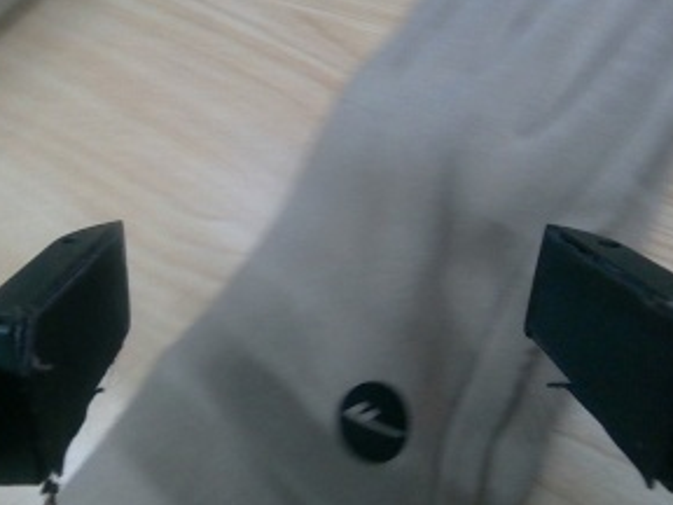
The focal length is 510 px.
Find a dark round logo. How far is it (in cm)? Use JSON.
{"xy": [372, 410], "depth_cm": 11.9}
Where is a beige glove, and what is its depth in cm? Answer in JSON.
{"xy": [503, 132], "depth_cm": 16.6}
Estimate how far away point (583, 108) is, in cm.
16.5
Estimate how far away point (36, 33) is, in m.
0.237
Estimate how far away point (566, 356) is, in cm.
8.6
